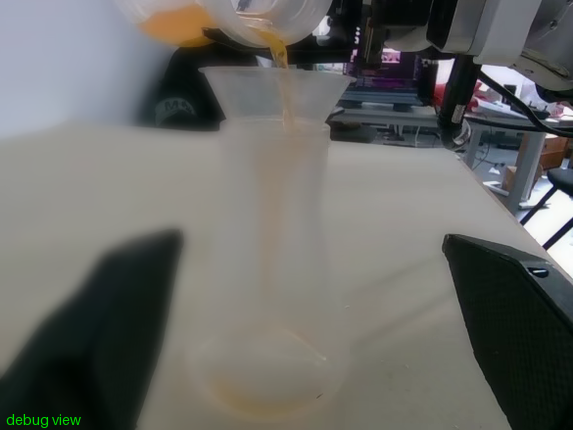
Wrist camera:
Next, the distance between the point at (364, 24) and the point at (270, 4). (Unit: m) about 0.04 meters
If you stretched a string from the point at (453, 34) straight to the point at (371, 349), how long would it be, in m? about 0.17 meters
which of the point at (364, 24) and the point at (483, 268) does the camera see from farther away the point at (364, 24)
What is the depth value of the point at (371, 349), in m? about 0.22 meters
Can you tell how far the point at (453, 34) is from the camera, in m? about 0.15 meters
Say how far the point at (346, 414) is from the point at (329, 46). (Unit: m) about 0.18 meters
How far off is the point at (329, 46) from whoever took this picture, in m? about 0.20 meters
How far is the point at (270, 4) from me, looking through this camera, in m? about 0.16 meters
